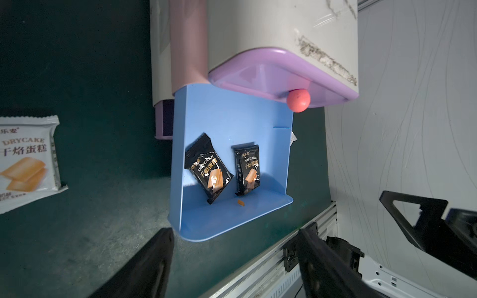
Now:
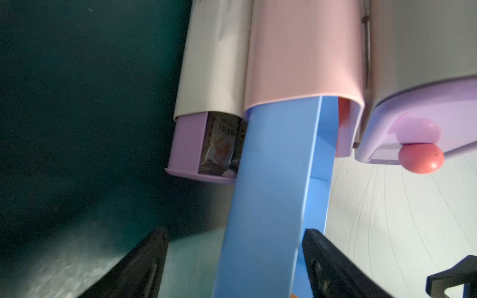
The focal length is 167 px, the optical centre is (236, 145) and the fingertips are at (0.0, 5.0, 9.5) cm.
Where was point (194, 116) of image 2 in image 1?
[159, 104]
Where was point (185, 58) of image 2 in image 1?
[152, 66]
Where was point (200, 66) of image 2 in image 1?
[156, 72]
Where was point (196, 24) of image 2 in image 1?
[152, 42]
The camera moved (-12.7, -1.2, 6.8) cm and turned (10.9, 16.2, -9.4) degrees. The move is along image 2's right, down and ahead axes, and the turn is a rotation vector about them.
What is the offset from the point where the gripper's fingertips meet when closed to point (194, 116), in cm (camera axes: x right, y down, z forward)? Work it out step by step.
Match in image 1: (159, 104)
Lens distortion: small
Without the rotation = (159, 104) rotated by (-10.9, -16.2, 9.4) degrees = (103, 114)
Parallax in x = 103 - 194 = -91 px
Pixels from centre = 103 - 236 = -133 px
Depth = (focal length * move right - pixels from centre * move ahead) / parallax = (167 * (-12.7) - (-133) * 6.8) / (-91) = (-2120.9 - (-904.4)) / (-91) = -1216.5 / (-91) = 13.4 cm
Right of the camera = (x - centre x) * depth / focal length = (194 - 236) * 13.4 / 167 = -3.4 cm
Down from the camera = (y - centre y) * depth / focal length = (116 - 145) * 13.4 / 167 = -2.3 cm
Offset = (right, down, depth) - fingertips = (-3.4, -2.3, 13.4) - (0.0, 5.0, 9.5) = (-3.4, -7.3, 3.9) cm
Between the fingers? no
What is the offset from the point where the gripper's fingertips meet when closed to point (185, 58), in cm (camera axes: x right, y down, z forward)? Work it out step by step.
Match in image 1: (152, 66)
Lens distortion: small
Without the rotation = (152, 66) rotated by (-10.9, -16.2, 9.4) degrees = (107, 74)
Parallax in x = 107 - 185 = -78 px
Pixels from centre = 107 - 236 = -129 px
Depth = (focal length * move right - pixels from centre * move ahead) / parallax = (167 * (-12.7) - (-129) * 6.8) / (-78) = (-2120.9 - (-877.2)) / (-78) = -1243.7 / (-78) = 15.9 cm
Right of the camera ~ -4.8 cm
Down from the camera ~ -7.7 cm
Offset = (right, down, depth) - fingertips = (-4.8, -7.7, 15.9) - (0.0, 5.0, 9.5) = (-4.8, -12.7, 6.4) cm
Between the fingers? no
